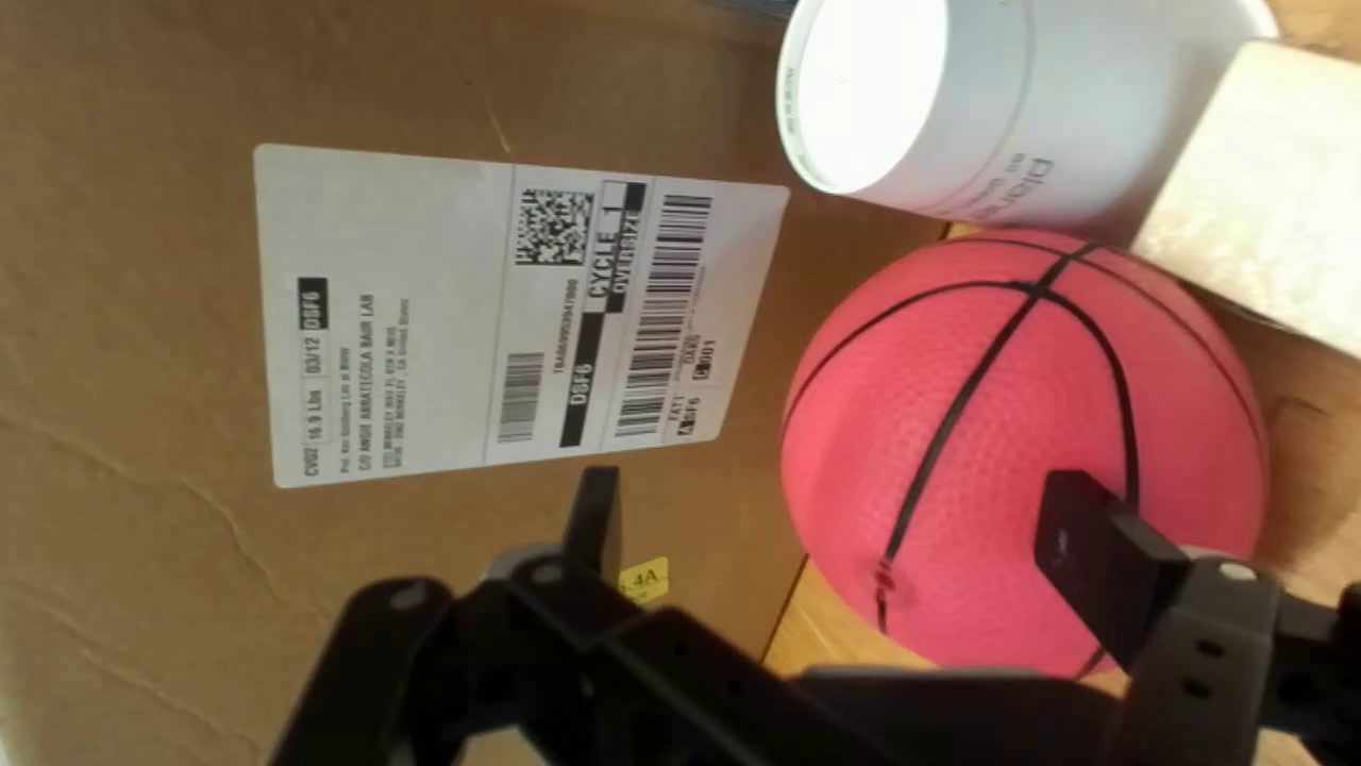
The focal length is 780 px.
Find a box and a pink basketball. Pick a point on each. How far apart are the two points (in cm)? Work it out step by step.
Box: pixel (182, 567), depth: about 22.9 cm
Pink basketball: pixel (1018, 360), depth: about 16.8 cm
Gap in the image plane: about 22.7 cm
Depth gap = 22.9 - 16.8 = 6.1 cm
Total distance = sqrt(gap in the image plane^2 + depth gap^2) = sqrt(22.7^2 + 6.1^2) = 23.5 cm
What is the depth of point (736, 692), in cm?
8.5
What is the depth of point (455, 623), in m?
0.11
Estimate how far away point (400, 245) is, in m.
0.21
